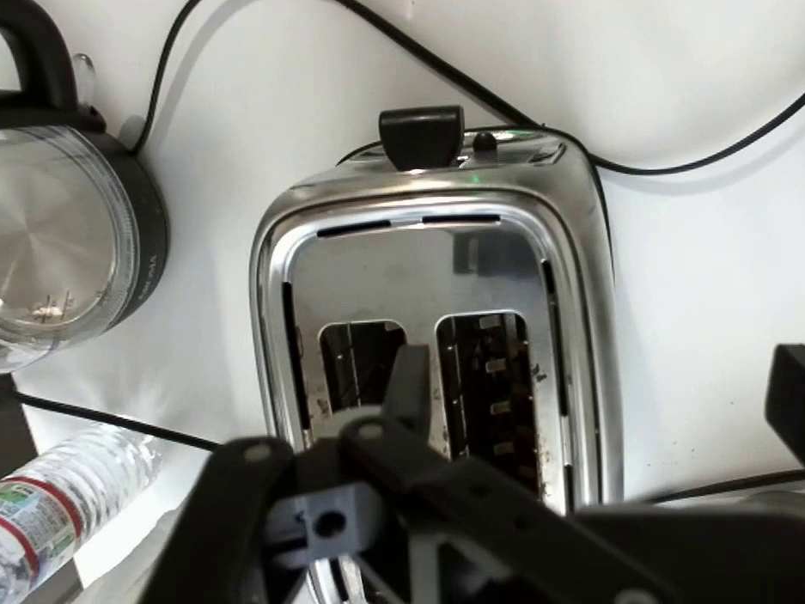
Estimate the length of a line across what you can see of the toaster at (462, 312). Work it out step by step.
Physical size ~ 15.0 cm
Endpoints: (253, 324), (612, 304)
Apparent size = sqrt((612 - 253)**2 + (324 - 304)**2) = 360 px
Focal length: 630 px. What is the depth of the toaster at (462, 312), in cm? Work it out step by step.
Depth = focal length * physical size / apparent size = 630 * 15.0 / 360 = 26.2 cm
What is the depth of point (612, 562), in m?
0.075
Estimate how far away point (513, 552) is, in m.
0.079
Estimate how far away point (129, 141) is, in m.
0.431
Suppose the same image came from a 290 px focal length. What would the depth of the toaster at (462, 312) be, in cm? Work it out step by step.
Depth = focal length * physical size / apparent size = 290 * 15.0 / 360 = 12.1 cm
